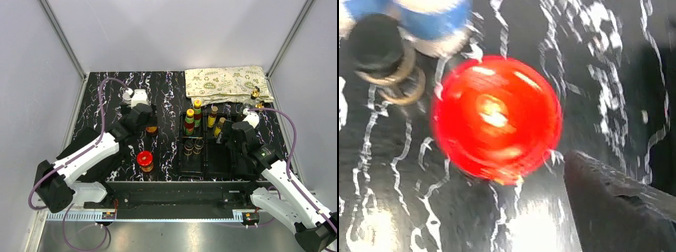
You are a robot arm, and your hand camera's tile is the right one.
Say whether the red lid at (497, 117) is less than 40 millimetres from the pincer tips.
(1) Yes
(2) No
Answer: (2)
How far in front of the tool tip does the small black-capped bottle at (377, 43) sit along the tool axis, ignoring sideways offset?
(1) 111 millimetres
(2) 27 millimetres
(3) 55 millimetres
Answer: (1)
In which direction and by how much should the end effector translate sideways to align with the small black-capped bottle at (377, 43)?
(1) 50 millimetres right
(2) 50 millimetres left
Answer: (2)
